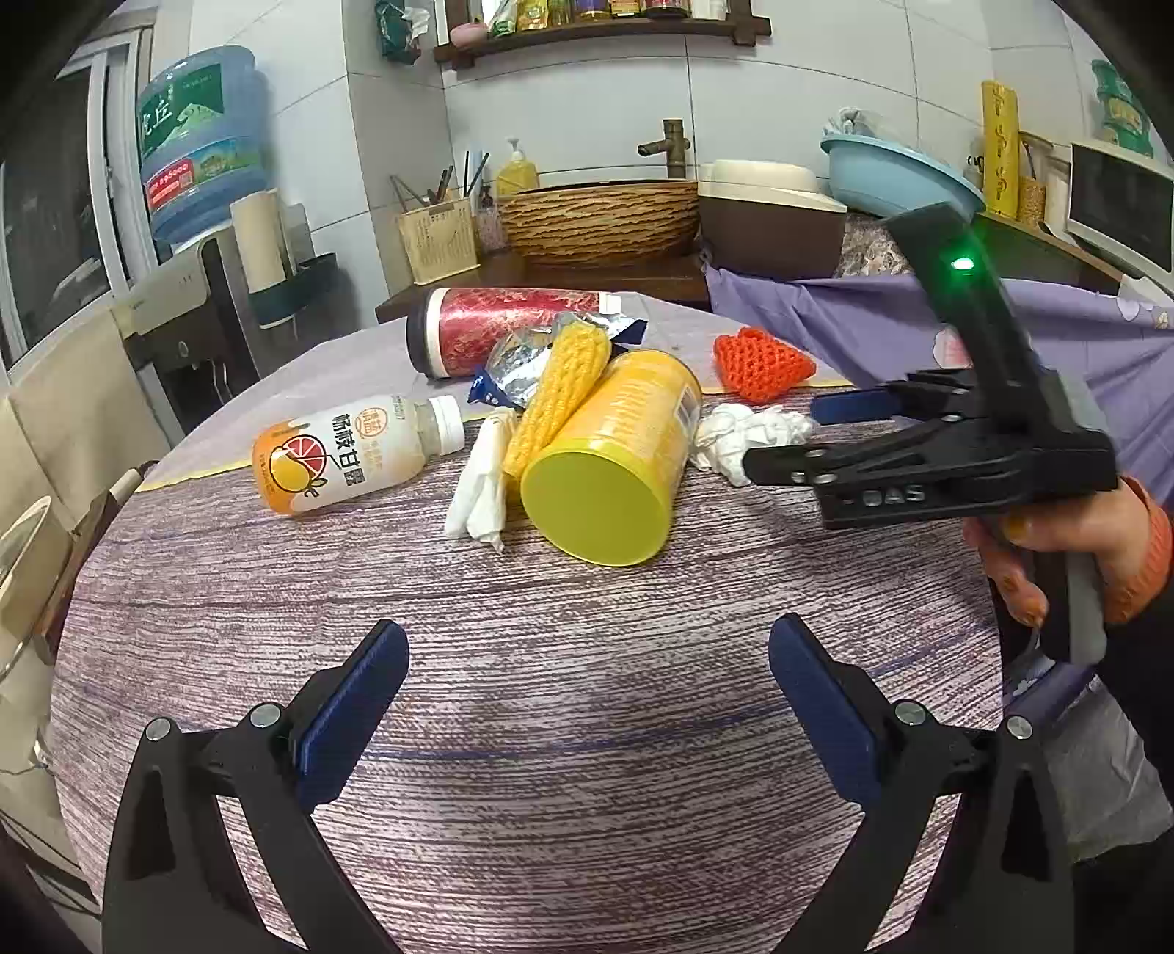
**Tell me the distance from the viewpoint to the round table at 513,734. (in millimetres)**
The camera is 159 mm from the round table at 513,734.

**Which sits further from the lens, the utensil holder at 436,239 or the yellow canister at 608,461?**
Probably the utensil holder.

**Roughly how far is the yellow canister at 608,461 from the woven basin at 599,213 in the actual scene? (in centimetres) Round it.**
Approximately 58 cm.

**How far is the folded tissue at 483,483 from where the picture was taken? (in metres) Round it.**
Close to 0.21 m.

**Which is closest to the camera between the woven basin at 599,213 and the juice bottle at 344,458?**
Going with the juice bottle.

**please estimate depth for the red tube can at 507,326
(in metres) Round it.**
Close to 0.34 m.

